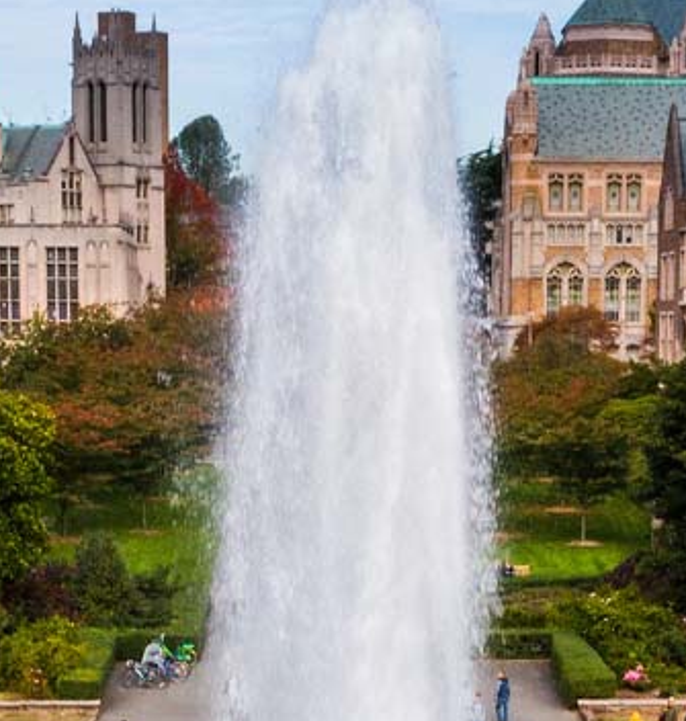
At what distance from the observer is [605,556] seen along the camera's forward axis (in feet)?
198

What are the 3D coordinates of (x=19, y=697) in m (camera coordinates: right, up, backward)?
(-6.64, -6.89, -40.84)

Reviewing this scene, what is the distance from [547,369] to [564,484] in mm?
8824

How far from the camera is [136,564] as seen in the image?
57.3m

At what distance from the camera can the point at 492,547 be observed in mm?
59579

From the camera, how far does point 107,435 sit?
61968 mm

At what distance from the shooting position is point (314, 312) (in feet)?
69.4

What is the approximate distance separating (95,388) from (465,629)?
4552 cm

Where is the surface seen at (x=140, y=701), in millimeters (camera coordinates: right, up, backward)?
(-4302, -7223, -42300)

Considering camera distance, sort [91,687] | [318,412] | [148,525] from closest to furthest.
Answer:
1. [318,412]
2. [91,687]
3. [148,525]

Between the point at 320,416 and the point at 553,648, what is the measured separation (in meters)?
26.7

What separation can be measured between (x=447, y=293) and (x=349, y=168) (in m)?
1.79

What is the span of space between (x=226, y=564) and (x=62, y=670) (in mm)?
16749

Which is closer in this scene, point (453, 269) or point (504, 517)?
point (453, 269)

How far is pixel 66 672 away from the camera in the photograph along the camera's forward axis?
41.8m

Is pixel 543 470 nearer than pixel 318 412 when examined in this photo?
No

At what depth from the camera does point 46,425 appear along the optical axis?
46549mm

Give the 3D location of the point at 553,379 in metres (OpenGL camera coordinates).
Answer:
(7.28, -0.69, -69.87)

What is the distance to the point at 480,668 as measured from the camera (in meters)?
45.6

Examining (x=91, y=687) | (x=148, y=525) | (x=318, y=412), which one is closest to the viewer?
(x=318, y=412)

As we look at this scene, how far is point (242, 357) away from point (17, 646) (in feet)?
67.8

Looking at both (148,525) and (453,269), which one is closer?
(453,269)

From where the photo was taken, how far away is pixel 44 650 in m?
41.5
